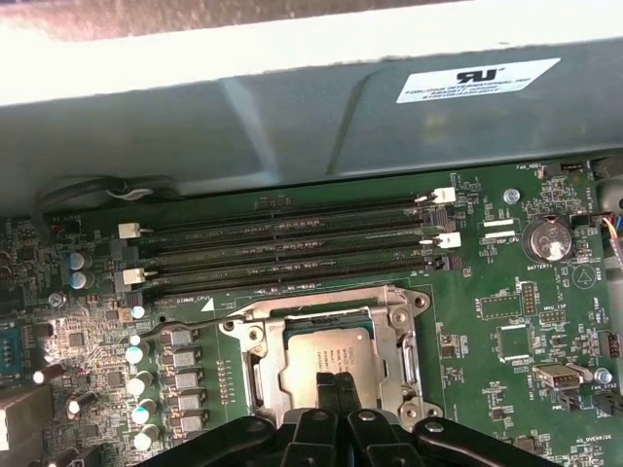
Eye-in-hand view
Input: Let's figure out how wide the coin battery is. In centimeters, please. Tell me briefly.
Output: Just about 2.3 cm.
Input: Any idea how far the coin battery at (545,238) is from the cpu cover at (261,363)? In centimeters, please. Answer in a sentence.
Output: That's roughly 14.9 cm.
